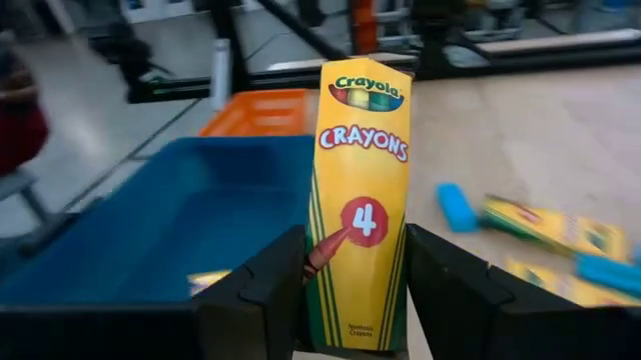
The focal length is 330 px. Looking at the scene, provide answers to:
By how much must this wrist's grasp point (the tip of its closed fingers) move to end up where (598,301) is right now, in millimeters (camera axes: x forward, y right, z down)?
(97, 167, 58)

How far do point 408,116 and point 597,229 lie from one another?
0.237m

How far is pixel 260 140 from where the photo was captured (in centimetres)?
34.3

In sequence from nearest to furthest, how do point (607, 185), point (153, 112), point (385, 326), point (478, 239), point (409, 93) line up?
point (385, 326)
point (409, 93)
point (478, 239)
point (607, 185)
point (153, 112)

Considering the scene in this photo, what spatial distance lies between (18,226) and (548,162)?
201.7 centimetres

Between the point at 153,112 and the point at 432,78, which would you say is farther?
the point at 153,112

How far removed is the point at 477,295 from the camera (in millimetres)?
63

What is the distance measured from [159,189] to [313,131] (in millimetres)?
225

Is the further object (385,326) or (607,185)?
(607,185)

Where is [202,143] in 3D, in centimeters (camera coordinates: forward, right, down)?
(36.1, -13.3, -4.3)

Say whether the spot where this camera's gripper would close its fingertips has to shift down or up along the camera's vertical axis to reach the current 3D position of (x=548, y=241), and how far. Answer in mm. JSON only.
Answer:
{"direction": "down", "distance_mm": 28}

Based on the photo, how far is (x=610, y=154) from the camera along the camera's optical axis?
1.110ft

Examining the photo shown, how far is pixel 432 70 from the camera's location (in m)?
0.556

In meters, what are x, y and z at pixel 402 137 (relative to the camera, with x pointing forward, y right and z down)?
(0.111, 0.027, -0.015)

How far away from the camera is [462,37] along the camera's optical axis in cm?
54.2

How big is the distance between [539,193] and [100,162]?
2555mm

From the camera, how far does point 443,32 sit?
20.69 inches

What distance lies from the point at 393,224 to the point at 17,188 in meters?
0.831

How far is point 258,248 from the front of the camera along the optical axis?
304mm

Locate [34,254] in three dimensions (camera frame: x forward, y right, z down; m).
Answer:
(0.279, -0.250, 0.063)

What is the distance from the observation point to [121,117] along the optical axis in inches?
110.64

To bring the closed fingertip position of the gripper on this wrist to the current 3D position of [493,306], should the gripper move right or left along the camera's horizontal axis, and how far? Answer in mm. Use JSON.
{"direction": "right", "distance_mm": 20}

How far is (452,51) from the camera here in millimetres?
575

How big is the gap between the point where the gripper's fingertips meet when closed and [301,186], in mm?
254

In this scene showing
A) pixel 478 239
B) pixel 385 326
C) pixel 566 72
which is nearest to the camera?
pixel 385 326

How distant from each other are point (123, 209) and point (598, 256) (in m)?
0.396

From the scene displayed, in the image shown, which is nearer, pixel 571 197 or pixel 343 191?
pixel 343 191
